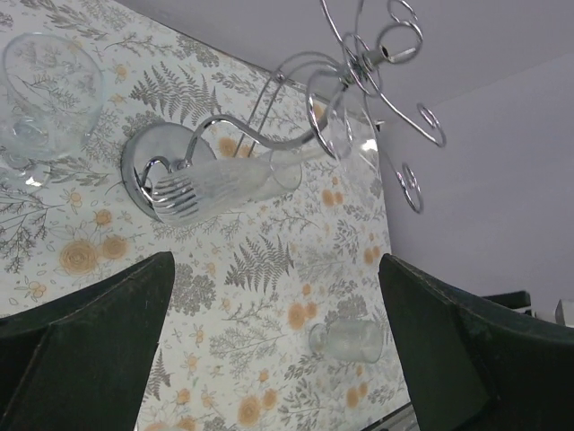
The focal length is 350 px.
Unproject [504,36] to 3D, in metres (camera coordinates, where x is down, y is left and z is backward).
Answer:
(-0.356, -0.438, -0.678)

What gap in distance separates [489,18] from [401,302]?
723 millimetres

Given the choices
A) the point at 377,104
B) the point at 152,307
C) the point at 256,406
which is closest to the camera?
the point at 152,307

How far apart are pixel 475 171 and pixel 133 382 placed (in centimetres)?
90.9

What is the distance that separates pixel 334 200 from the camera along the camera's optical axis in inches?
30.33

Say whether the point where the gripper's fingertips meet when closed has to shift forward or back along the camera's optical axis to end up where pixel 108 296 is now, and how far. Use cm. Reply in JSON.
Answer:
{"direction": "back", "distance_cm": 5.6}

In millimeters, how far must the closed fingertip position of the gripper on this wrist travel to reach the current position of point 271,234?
471

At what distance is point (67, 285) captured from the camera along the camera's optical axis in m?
0.388

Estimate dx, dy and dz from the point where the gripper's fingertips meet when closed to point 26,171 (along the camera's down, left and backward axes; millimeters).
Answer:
(-69, 276, -230)

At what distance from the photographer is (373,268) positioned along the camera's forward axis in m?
0.831

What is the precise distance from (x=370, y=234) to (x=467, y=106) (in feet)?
1.325

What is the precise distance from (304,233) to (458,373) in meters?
0.598

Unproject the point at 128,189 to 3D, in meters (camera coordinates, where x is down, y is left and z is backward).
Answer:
(-0.037, 0.195, -0.452)

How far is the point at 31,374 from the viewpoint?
0.211ft

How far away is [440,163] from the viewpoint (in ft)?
2.948

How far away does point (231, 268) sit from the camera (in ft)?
1.795

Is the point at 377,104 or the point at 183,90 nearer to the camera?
the point at 183,90

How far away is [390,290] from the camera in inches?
5.27

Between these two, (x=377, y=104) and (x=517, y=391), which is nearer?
(x=517, y=391)

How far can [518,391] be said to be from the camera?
63 mm

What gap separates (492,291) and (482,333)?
0.847m

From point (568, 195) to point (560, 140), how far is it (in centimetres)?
11.7

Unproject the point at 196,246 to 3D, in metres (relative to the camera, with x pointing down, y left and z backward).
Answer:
(0.040, 0.121, -0.512)

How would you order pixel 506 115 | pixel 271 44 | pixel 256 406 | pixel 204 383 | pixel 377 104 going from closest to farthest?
pixel 204 383
pixel 256 406
pixel 271 44
pixel 506 115
pixel 377 104

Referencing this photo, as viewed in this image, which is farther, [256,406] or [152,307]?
[256,406]

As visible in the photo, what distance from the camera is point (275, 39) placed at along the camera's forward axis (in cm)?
63.9

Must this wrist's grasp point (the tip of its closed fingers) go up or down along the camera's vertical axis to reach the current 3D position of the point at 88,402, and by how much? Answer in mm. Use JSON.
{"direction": "down", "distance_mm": 26}
